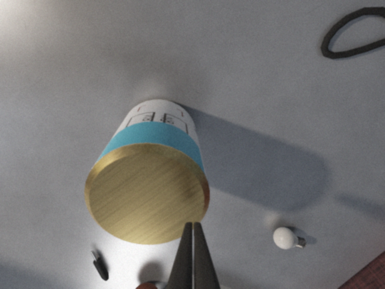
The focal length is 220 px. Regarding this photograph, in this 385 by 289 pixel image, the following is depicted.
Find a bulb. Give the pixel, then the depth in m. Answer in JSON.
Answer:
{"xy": [288, 239], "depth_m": 0.274}

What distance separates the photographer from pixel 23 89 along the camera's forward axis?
202 millimetres

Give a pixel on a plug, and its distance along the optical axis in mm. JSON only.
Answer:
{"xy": [100, 266], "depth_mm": 290}

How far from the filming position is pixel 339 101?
8.99 inches

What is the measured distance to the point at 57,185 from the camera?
0.246 m

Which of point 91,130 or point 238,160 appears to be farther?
point 238,160

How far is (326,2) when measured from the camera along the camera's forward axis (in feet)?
0.624

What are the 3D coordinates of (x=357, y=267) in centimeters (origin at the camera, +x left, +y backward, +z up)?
(-25.4, -34.3, -19.0)

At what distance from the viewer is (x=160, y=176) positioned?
12.2cm

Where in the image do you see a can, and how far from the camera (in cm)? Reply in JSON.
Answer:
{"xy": [149, 176], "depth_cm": 12.2}

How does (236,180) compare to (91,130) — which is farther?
(236,180)

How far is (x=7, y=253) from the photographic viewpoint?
28.2 centimetres

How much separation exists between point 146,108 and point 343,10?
7.49 inches

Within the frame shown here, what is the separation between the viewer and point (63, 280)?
30.9 centimetres

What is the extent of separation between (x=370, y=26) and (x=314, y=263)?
1.033 feet

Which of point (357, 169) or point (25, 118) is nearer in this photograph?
point (25, 118)

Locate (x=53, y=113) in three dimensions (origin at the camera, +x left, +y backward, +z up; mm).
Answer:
(133, -213, 30)

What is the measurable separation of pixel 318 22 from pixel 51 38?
23.1 cm

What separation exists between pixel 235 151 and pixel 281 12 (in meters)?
0.136

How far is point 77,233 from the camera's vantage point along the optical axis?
276 mm
